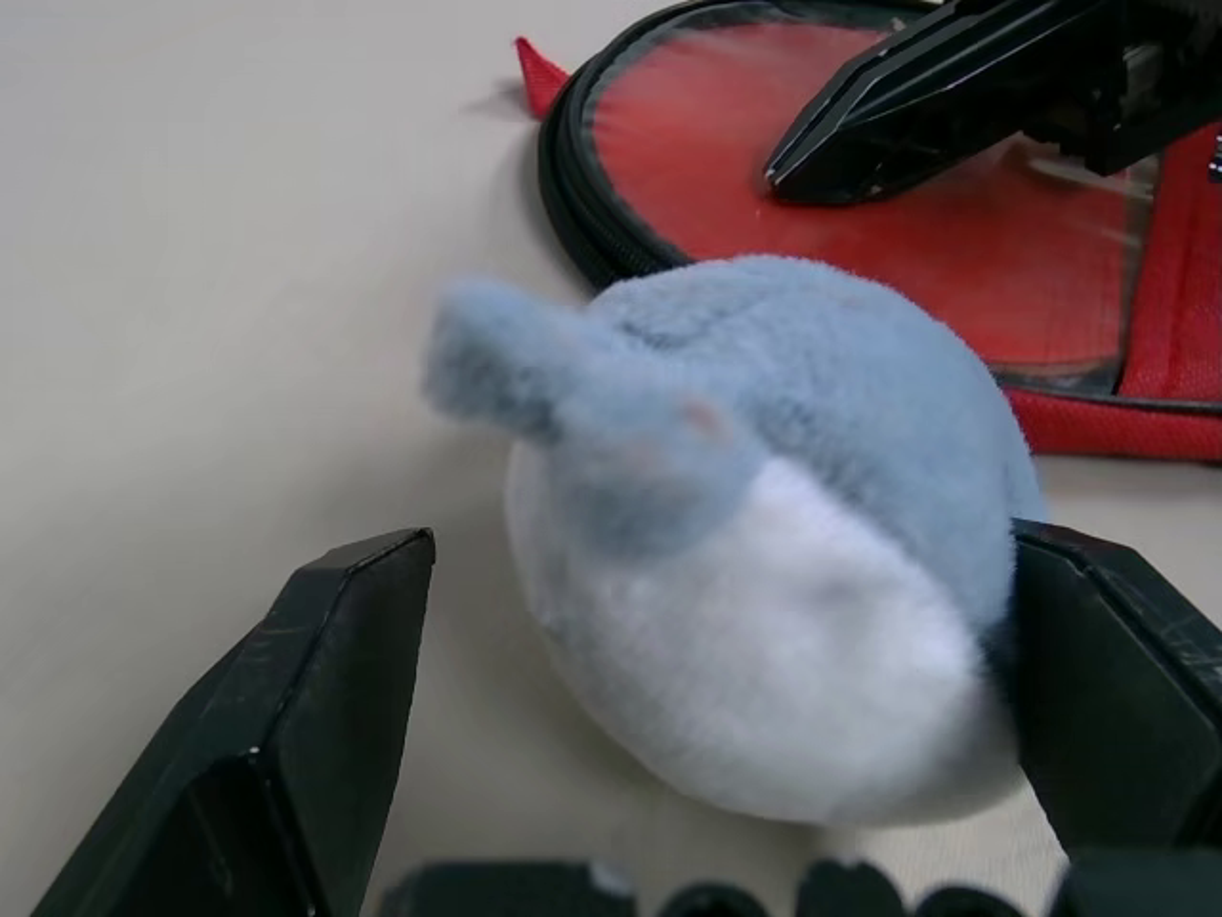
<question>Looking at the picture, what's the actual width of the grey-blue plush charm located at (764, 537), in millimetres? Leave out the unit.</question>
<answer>57</answer>
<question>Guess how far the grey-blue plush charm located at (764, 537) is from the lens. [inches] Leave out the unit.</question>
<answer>2.9</answer>
